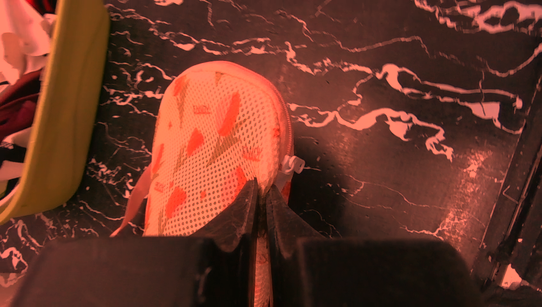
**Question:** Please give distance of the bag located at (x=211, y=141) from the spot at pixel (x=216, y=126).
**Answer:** Around 1.0cm

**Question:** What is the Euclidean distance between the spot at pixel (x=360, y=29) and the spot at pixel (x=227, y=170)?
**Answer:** Around 19.1cm

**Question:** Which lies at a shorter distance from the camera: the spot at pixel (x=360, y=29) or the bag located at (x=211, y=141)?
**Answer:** The bag located at (x=211, y=141)

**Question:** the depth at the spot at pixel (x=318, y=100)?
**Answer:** Around 26.1cm

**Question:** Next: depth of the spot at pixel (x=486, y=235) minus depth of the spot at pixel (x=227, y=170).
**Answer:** Around 3.0cm

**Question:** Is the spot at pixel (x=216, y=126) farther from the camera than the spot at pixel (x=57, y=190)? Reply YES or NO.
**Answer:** NO

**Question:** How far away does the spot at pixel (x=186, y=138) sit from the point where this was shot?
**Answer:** Around 19.8cm

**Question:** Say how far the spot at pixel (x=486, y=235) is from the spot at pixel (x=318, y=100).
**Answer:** Around 16.7cm

